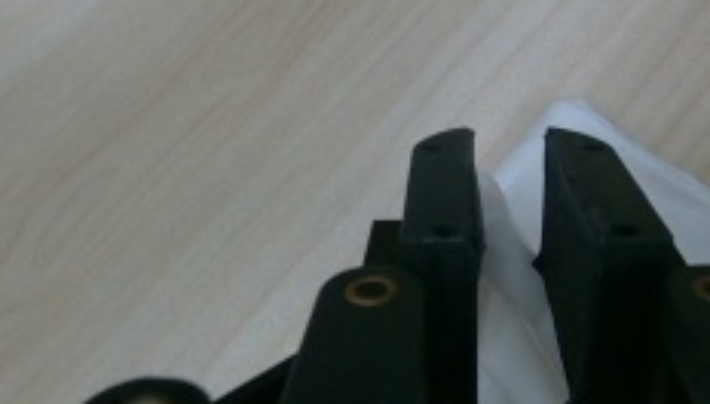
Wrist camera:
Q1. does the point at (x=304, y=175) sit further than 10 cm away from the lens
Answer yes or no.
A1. yes

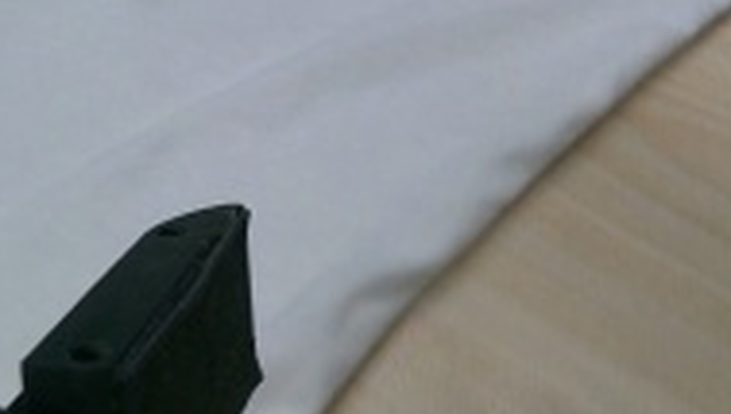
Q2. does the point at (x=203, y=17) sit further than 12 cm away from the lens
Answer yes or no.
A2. yes

